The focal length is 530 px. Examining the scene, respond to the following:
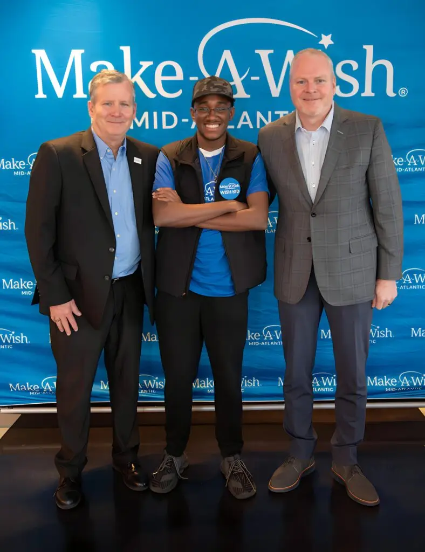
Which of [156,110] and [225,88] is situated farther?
[156,110]

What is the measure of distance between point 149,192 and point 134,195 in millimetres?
95

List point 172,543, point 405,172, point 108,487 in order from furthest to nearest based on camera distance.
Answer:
point 405,172 → point 108,487 → point 172,543

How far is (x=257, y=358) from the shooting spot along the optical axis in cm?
326

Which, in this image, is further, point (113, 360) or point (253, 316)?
point (253, 316)

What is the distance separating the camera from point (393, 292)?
2.38 m

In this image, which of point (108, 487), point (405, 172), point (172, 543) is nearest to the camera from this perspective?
point (172, 543)

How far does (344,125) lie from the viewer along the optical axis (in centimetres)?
227

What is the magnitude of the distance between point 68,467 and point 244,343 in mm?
1009

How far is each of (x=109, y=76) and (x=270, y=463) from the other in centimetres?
203

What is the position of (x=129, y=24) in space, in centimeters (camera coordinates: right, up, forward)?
(-45, 137, 288)

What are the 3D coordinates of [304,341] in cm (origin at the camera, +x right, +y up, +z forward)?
(43, -30, 245)

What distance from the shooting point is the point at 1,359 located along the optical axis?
3.26m

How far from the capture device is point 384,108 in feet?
9.71

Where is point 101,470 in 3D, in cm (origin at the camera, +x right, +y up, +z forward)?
(-57, -100, 272)

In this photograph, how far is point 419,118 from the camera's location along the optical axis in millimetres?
2967

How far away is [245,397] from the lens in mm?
3336

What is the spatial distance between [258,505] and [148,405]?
115cm

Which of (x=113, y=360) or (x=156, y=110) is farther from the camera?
(x=156, y=110)

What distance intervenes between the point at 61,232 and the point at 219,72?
1346 mm

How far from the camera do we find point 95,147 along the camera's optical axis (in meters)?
2.23

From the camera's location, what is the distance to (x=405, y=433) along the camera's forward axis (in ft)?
10.1

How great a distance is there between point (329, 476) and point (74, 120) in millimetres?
2348
